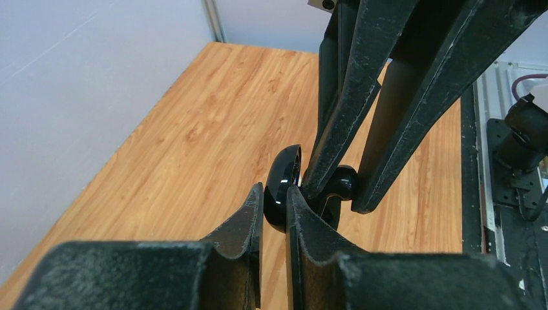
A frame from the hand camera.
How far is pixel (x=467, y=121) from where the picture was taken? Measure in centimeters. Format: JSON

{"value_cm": 58}

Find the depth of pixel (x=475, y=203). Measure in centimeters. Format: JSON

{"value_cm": 48}

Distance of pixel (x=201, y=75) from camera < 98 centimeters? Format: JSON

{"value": true}

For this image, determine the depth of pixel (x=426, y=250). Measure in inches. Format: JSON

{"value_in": 17}

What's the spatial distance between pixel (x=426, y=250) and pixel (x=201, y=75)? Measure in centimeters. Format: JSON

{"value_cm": 67}

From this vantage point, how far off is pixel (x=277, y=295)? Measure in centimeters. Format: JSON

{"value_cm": 42}

